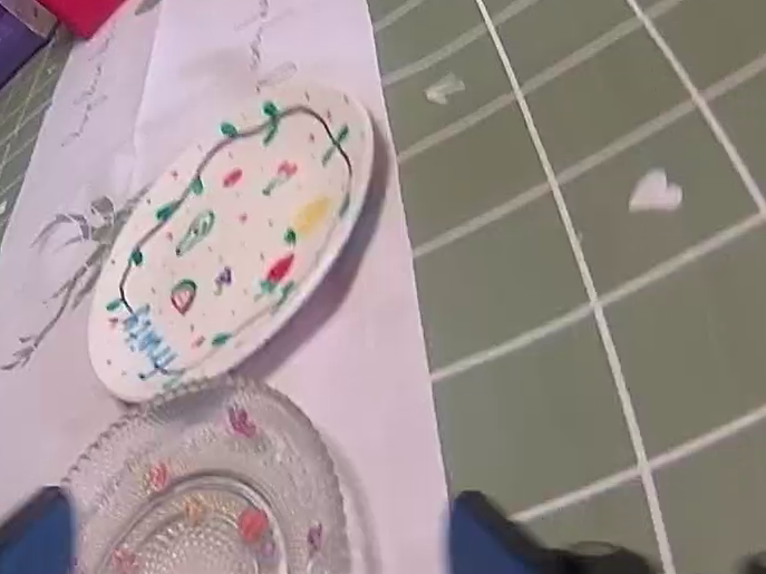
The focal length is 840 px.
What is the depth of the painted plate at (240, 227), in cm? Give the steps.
Actual size ≈ 14.5 cm
Edge pixels: (107, 386), (350, 97)
Size in the image = √((350 - 107)² + (386 - 97)²) = 378 px
Distance from the camera = focal length · actual size / size in the image = 840 · 14.5 / 378 = 32.2 cm
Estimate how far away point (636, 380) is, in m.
0.180
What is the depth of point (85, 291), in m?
0.408
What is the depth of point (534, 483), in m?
0.185
